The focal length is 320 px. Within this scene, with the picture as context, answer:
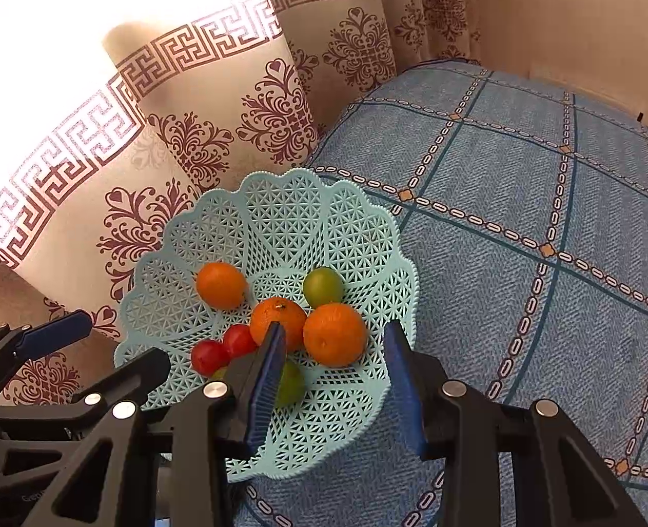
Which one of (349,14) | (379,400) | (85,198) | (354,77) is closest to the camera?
(379,400)

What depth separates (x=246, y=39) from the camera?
0.227m

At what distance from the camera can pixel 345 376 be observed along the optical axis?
190 millimetres

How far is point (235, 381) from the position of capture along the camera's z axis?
85 millimetres

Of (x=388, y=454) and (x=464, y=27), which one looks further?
(x=464, y=27)

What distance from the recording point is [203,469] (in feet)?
0.170

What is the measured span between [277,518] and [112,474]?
161 mm

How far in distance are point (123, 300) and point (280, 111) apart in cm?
23.5

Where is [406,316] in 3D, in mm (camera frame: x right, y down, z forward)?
(43, 28, 161)

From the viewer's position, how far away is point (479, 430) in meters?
0.057

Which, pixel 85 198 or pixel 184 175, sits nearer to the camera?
pixel 85 198

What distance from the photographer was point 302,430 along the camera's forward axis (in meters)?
0.167

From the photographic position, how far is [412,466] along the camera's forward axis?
15.6 cm

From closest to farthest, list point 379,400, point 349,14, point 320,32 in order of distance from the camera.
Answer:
point 379,400, point 349,14, point 320,32

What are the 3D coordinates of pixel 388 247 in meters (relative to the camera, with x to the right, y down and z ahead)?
(0.039, -0.010, 0.192)

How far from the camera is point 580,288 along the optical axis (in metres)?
0.174

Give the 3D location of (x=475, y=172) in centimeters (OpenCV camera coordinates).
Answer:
(13.4, -7.9, 24.9)

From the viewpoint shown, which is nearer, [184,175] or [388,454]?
[388,454]

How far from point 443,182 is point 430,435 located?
0.234m

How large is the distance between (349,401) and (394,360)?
0.084m

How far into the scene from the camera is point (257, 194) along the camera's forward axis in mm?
248

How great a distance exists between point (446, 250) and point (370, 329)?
8.6 cm

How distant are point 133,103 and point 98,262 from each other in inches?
5.28
